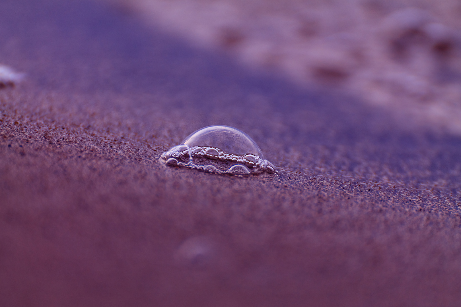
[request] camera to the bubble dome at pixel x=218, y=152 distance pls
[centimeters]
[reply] 11.5 cm.
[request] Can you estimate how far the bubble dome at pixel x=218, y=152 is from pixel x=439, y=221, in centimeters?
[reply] 5.9 cm.
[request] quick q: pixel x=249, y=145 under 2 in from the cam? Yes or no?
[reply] No.
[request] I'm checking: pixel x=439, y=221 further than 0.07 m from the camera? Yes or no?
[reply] Yes.
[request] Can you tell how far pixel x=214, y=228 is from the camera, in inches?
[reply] 3.7 in.
